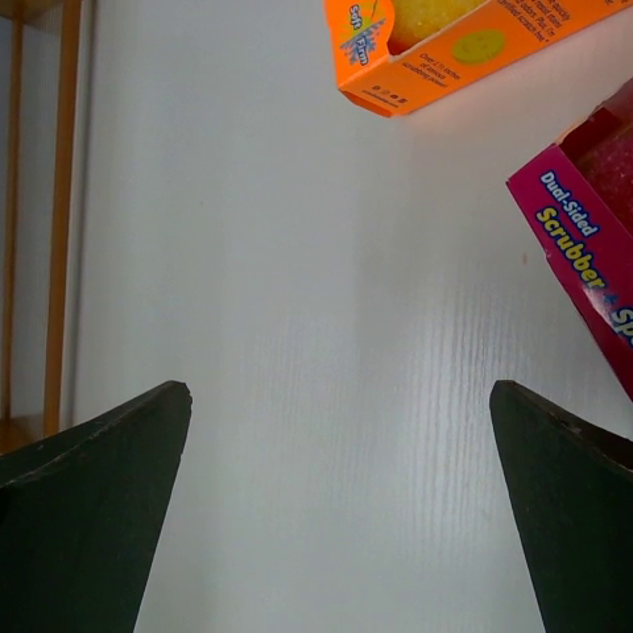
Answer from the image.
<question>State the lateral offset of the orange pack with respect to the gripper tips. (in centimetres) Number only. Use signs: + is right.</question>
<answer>5.6</answer>
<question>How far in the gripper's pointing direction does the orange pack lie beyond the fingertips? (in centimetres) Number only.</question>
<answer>10.8</answer>
